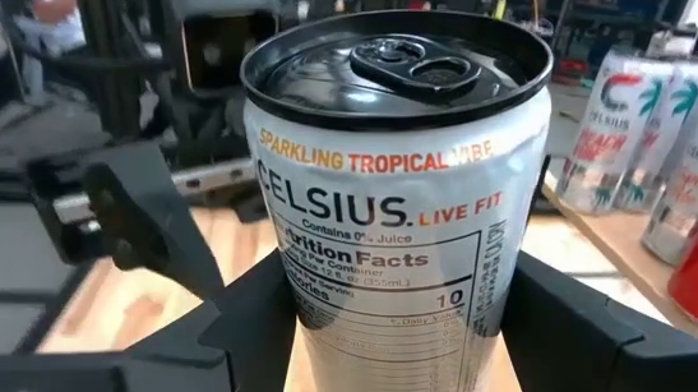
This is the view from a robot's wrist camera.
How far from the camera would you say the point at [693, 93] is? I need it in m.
The camera is 0.362 m from the point at [693, 93].

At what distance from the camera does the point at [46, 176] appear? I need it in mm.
Somewhere near 178 mm.

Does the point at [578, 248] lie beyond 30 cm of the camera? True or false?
true

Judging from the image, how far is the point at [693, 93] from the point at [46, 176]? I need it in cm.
Looks like 48.4 cm.

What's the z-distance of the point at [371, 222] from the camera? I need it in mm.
The camera is 66 mm from the point at [371, 222].

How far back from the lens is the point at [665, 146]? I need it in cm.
Roughly 38.9 cm.

